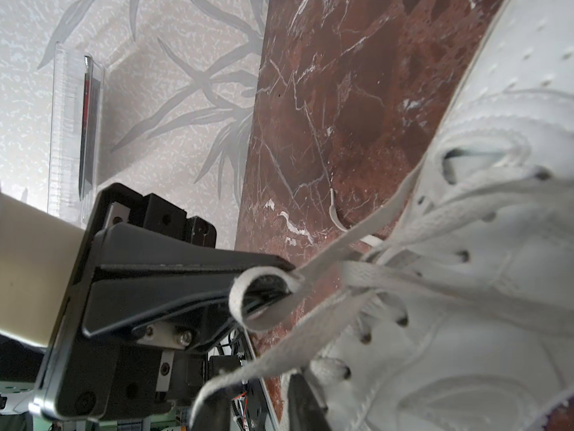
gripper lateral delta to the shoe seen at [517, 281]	Right: 3 in
